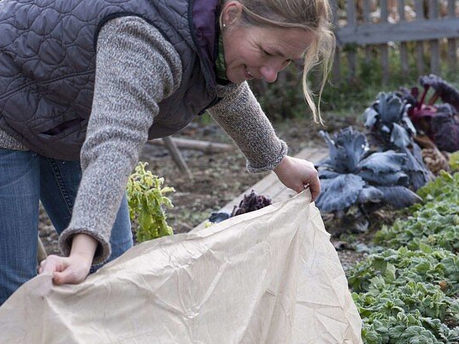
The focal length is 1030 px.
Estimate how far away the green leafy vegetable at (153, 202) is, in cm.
451.2
